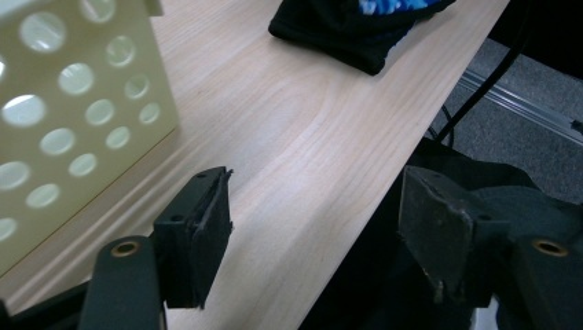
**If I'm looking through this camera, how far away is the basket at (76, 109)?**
9.0 centimetres

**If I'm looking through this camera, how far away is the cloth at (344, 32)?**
16.6 centimetres

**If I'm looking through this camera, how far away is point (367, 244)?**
24.2 centimetres

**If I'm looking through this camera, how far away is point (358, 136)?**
15.0 centimetres

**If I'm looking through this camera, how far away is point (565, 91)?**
120.8 centimetres

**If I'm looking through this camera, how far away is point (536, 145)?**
105.4 centimetres

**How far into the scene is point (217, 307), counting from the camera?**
10.7 centimetres

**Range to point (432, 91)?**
17.0 centimetres

